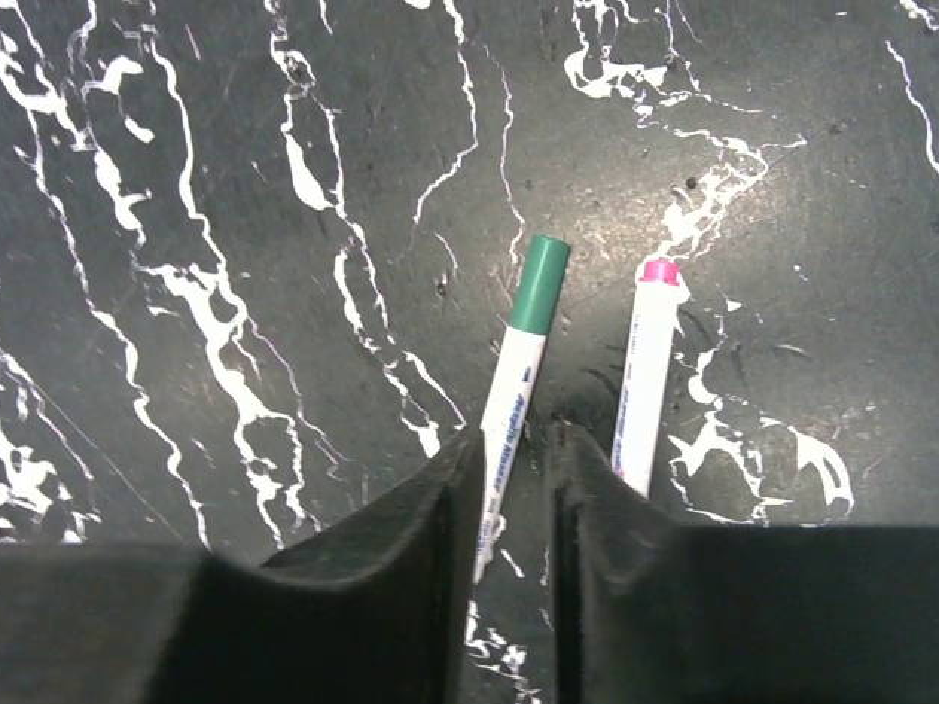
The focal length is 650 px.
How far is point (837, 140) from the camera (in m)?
0.193
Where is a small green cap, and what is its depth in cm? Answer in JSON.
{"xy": [551, 252], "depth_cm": 19.9}
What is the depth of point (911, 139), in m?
0.190
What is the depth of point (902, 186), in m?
0.191
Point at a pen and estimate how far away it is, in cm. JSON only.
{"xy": [657, 301], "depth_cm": 19.6}
